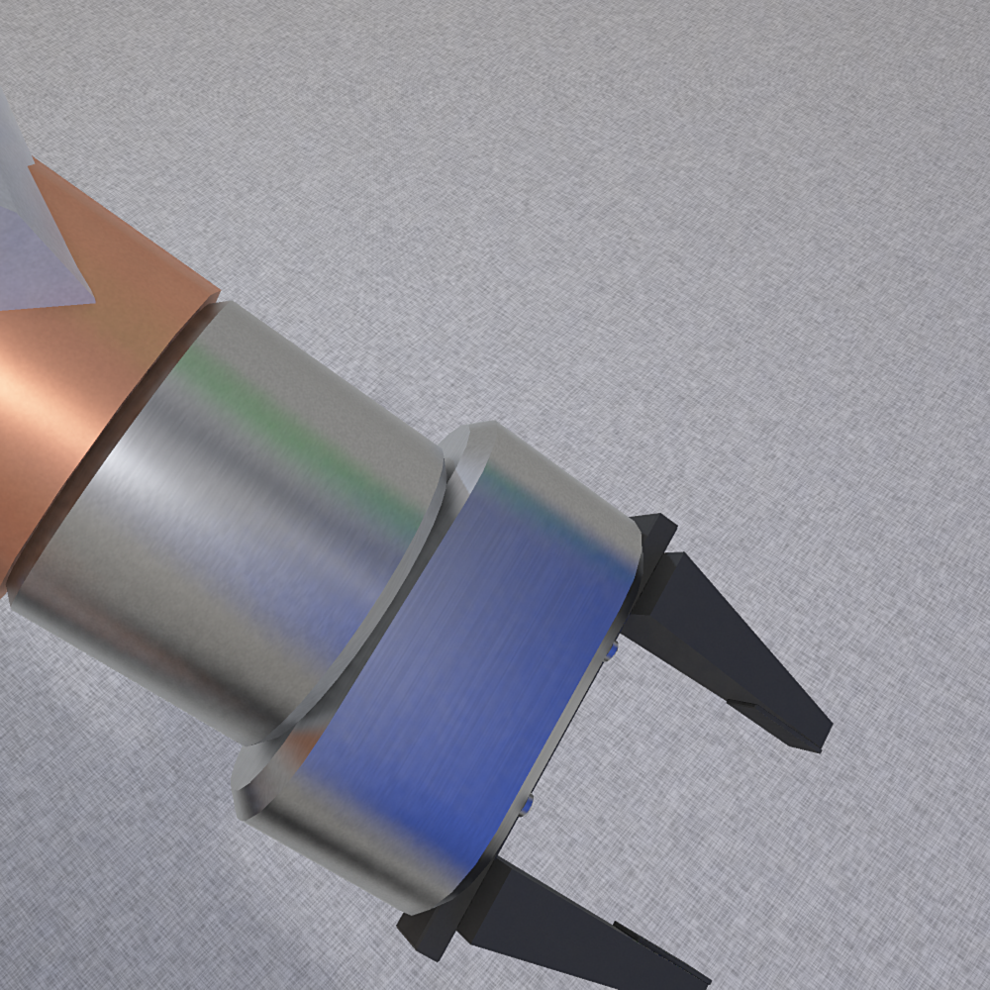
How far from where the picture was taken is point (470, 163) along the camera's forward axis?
1.473 meters

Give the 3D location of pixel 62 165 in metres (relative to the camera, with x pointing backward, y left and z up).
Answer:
(-1.479, 0.606, 0.462)

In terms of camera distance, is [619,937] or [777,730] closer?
[619,937]

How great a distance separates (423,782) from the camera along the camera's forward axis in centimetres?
18.9

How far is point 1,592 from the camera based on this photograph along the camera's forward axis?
0.187 meters

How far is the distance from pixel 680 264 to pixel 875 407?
31.1cm

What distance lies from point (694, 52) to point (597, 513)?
5.165ft

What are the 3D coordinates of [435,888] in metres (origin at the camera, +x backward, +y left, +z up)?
(-0.193, 0.011, -0.072)

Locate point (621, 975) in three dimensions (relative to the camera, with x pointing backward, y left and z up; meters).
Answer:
(-0.213, -0.026, -0.097)

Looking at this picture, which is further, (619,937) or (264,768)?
(619,937)

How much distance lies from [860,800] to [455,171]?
37.88 inches

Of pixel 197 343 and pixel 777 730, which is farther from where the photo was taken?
pixel 777 730

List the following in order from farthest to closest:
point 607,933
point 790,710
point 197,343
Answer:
point 790,710 → point 607,933 → point 197,343

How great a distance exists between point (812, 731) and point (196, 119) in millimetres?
1513

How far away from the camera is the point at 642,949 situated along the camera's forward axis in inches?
8.49

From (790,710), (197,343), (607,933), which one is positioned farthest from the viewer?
(790,710)

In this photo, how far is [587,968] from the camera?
0.210 metres

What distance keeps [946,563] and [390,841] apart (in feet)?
3.466

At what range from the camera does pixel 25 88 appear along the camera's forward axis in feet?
5.163

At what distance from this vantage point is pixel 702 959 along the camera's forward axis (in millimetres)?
911

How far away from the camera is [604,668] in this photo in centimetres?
105.9

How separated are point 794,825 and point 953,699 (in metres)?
0.214

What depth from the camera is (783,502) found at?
1.164 meters
